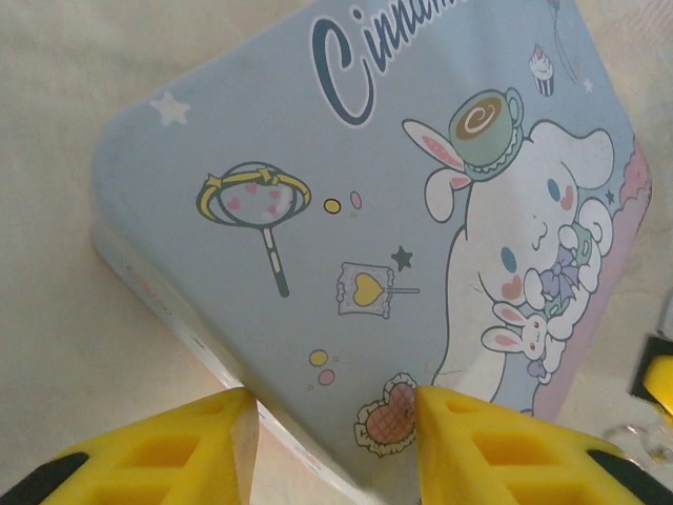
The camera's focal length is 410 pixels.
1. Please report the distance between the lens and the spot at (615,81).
13.1 in
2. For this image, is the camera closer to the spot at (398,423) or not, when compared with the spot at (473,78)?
yes
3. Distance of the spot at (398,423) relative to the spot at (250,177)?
2.4 in
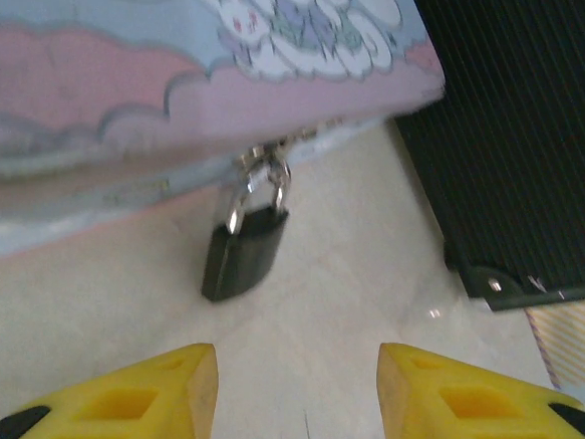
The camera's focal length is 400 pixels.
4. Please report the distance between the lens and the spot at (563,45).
7.7 in
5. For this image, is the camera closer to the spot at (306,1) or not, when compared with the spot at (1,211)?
no
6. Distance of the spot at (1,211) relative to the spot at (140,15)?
1.4 in
